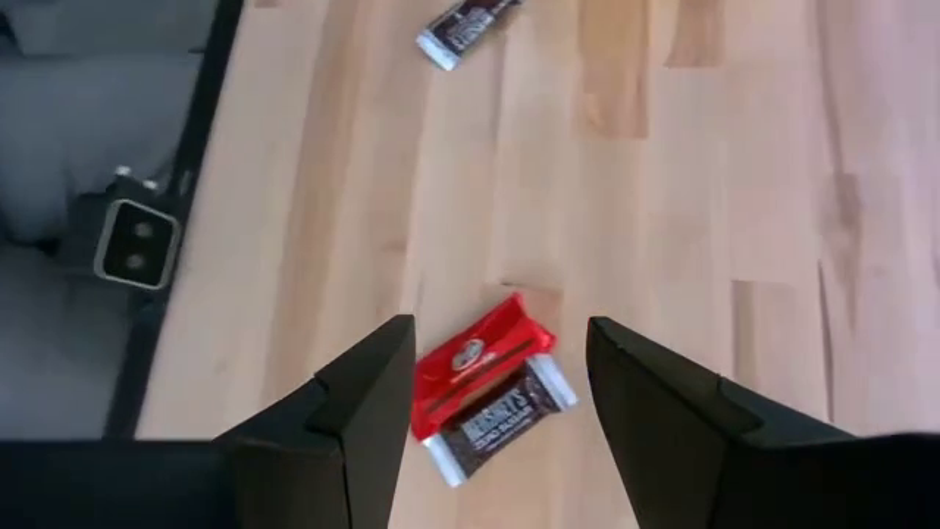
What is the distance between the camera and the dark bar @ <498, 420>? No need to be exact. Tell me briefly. Estimated at 240 millimetres.
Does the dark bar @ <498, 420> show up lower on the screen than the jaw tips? Yes.
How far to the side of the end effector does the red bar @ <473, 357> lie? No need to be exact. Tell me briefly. Maybe 8 millimetres to the left.
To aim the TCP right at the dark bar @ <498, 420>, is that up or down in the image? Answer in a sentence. Move down in the image.
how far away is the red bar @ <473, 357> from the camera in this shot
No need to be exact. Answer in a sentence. It's about 239 millimetres away.
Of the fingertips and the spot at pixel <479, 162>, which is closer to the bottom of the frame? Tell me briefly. The fingertips are nearer the bottom of the frame than the spot at pixel <479, 162>.
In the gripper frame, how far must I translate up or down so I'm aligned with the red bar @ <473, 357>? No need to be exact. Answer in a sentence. You need 73 millimetres down.
